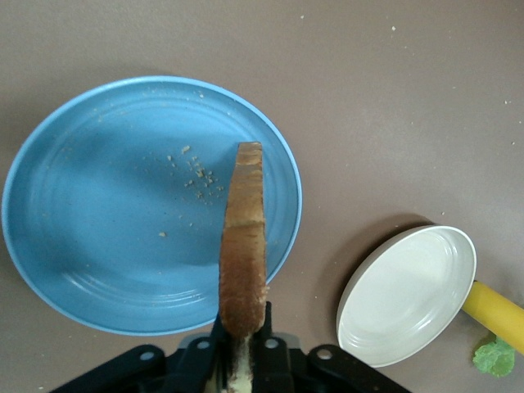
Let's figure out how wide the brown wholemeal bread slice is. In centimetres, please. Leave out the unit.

1.7

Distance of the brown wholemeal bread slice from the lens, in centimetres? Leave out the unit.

12.3

